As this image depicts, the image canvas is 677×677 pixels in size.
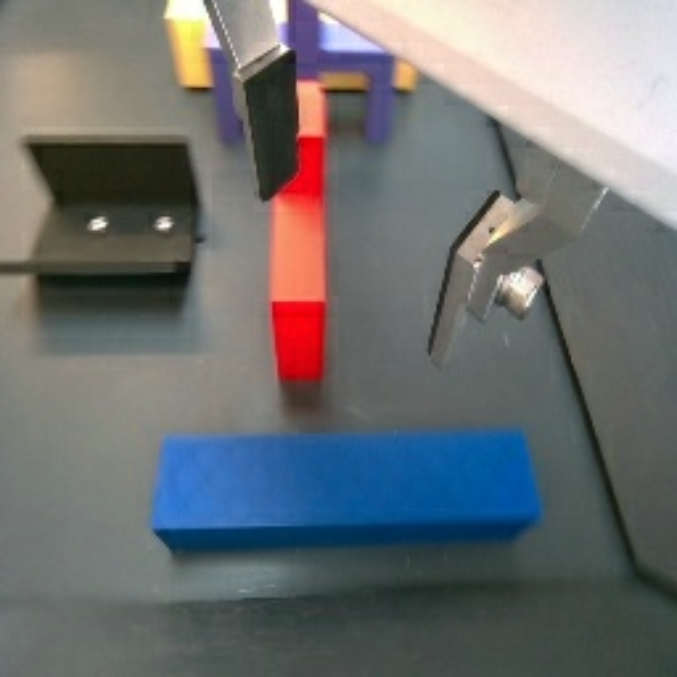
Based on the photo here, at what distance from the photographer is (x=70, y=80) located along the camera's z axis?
0.41 metres

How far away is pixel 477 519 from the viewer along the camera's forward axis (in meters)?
0.21

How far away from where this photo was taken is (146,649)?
0.19 meters

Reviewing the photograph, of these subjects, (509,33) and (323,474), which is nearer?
(509,33)

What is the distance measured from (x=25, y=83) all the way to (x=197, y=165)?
20.1 cm

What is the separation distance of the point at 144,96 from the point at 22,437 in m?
0.27

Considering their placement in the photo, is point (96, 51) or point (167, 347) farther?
point (96, 51)

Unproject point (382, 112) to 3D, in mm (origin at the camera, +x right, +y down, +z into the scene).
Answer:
(46, -151, 367)

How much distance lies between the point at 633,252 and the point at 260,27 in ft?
0.89

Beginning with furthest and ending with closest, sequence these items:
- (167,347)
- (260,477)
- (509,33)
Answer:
1. (167,347)
2. (260,477)
3. (509,33)

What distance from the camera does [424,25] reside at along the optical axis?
7.6 cm

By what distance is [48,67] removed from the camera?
1.365 ft

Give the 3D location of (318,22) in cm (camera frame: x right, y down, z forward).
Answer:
(-1.0, -18.4, 31.8)

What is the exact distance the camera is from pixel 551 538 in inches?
9.59

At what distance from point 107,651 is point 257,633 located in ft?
0.23

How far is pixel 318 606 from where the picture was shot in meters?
0.21

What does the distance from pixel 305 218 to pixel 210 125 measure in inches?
7.70

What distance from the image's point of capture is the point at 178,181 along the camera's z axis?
0.32m

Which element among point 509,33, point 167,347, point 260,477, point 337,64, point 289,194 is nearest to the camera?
point 509,33

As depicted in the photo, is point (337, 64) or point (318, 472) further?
point (337, 64)

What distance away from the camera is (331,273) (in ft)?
1.05

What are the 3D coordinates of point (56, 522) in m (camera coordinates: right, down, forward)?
(-0.158, 0.080, 0.236)

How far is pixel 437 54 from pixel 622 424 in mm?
253
